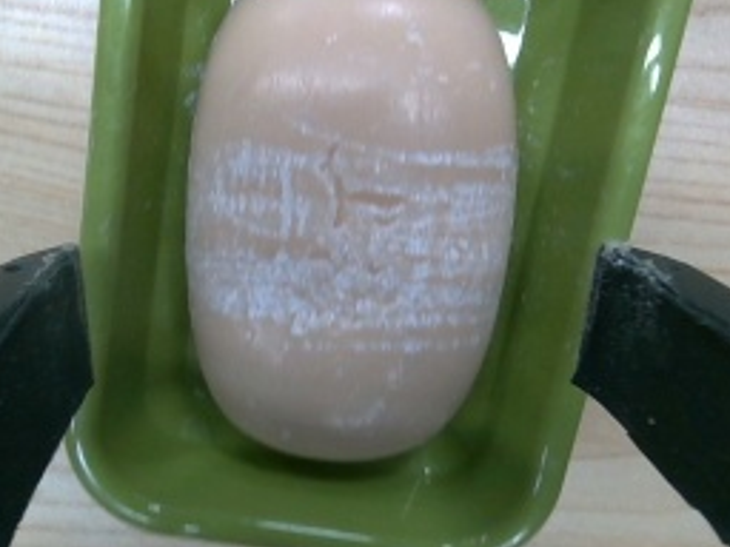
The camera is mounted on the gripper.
Does the green soap dish at [138, 132] sit beyond the 0.05m mark from the camera?
Options: No | Yes
Yes

Does the surface at [386, 494] sit beyond the 0.3m mark from the camera?
Options: Yes | No
No

Does the surface at [694, 360] sit beyond the 0.05m mark from the camera?
Options: Yes | No
Yes

